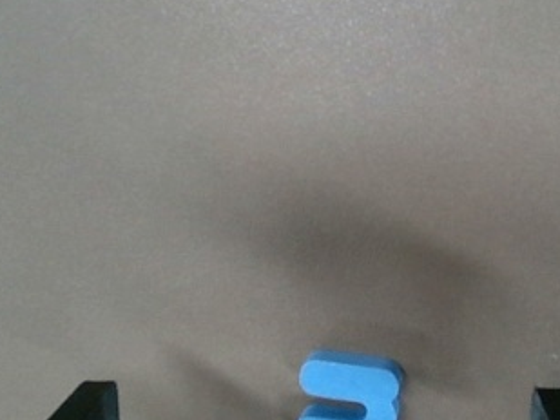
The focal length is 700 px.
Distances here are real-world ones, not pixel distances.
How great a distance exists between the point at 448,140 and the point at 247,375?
78 millimetres

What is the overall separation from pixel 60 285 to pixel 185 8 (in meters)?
0.078

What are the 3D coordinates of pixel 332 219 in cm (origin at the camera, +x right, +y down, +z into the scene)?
(1.3, 0.2, 17.3)

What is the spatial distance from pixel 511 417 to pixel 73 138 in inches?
5.11

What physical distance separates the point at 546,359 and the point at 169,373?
9.5 cm

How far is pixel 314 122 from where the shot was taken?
0.170 meters

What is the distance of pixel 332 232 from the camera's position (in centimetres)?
17.3

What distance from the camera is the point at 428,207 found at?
16.7cm

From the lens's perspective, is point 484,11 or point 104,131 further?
point 104,131

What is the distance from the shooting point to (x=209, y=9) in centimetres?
17.2

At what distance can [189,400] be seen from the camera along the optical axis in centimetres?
18.9

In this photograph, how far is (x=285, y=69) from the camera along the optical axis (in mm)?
170

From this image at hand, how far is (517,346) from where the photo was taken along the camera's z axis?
6.59 inches

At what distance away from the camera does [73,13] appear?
18.0 centimetres

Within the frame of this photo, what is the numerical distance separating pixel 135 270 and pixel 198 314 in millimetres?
20

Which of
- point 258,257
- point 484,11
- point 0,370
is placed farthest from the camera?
point 0,370

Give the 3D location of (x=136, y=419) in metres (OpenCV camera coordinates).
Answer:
(-0.036, 0.054, 0.193)

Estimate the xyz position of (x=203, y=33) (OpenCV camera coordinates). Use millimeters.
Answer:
(-18, -43, 173)

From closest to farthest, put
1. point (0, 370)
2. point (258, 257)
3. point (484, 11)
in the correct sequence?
point (484, 11), point (258, 257), point (0, 370)

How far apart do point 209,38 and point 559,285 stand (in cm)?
10.4

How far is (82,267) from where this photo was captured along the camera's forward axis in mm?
189

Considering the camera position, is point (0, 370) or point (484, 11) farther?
point (0, 370)
